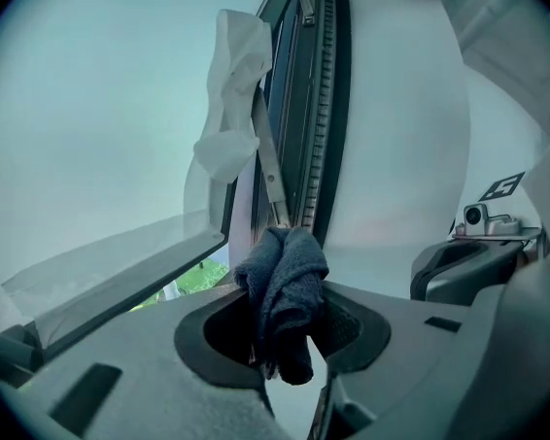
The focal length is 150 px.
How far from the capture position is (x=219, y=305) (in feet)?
0.231

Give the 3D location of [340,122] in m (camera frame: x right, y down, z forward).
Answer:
(0.108, -0.159, 0.198)

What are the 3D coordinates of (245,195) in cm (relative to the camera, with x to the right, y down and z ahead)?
(-7.1, -5.8, 34.4)

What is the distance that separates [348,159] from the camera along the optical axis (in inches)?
8.74

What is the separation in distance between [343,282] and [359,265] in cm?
5.4

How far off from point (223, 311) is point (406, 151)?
311 mm

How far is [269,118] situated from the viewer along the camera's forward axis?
234 mm

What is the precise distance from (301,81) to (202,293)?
28.9cm

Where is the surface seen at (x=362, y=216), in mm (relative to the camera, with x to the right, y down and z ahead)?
(158, -5, 239)

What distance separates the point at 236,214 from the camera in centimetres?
38.4

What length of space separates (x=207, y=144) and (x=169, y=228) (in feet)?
0.468

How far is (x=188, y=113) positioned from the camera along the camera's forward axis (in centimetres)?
15.0

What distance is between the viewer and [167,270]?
18.3 cm

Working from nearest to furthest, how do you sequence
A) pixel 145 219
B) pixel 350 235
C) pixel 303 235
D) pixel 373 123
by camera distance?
pixel 303 235, pixel 145 219, pixel 373 123, pixel 350 235

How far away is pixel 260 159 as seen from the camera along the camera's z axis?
9.20 inches

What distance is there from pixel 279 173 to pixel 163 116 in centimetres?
18.3

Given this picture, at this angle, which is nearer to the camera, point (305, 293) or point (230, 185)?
point (305, 293)

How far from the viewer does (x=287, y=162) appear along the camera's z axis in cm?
23.2

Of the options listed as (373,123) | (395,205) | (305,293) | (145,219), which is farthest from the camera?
(395,205)

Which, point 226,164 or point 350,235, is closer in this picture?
point 226,164

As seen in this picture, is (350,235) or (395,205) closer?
(395,205)

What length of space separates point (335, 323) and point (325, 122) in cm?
22.6

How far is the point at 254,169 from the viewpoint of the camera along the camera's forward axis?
0.295 m
